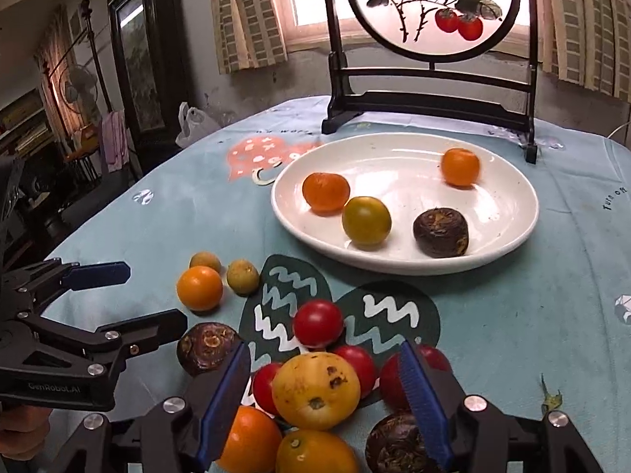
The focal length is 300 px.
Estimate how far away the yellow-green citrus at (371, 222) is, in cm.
23.3
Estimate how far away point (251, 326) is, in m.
0.208
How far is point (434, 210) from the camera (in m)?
0.223
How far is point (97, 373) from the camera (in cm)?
8.6
